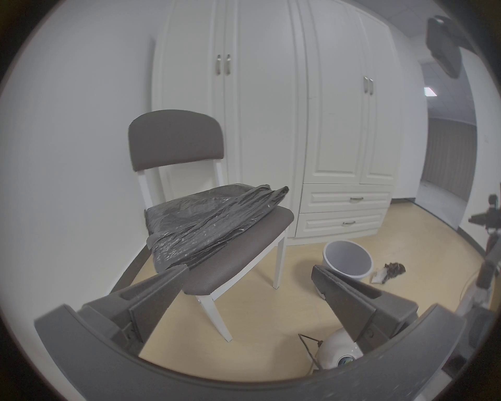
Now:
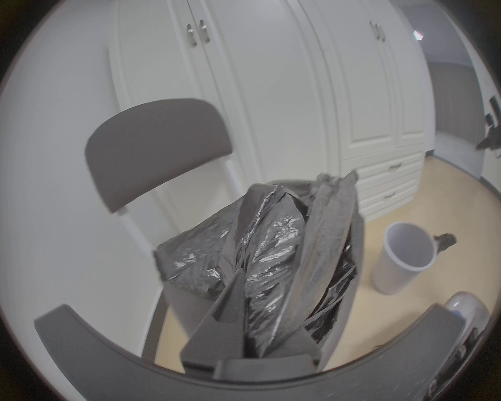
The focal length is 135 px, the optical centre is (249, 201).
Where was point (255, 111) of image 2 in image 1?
[246, 134]
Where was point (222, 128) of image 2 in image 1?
[220, 140]
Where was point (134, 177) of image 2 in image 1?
[156, 154]
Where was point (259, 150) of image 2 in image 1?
[242, 161]
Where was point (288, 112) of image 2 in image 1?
[269, 140]
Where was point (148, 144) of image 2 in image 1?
[171, 138]
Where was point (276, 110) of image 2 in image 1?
[261, 136]
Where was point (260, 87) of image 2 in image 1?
[254, 118]
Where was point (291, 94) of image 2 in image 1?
[274, 127]
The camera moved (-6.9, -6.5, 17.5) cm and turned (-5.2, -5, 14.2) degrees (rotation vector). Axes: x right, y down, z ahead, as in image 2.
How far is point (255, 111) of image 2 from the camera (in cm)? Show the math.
Same point in image 1: (246, 134)
Lens distortion: too large to triangulate
Depth by eye ≈ 40.2 cm
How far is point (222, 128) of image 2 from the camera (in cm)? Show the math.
Same point in image 1: (220, 140)
Lens distortion: too large to triangulate
Depth by eye ≈ 38.5 cm
